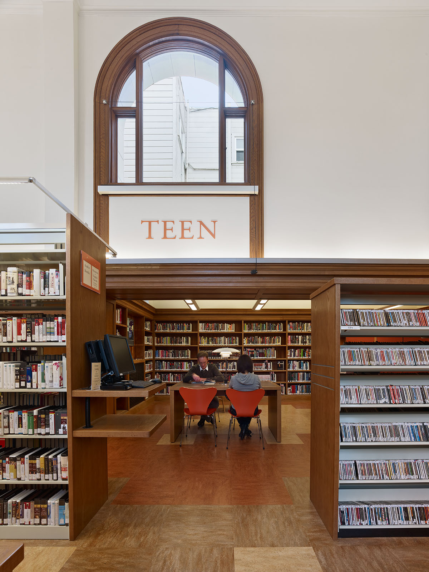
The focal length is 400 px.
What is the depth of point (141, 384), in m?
3.297
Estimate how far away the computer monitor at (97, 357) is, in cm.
348.8
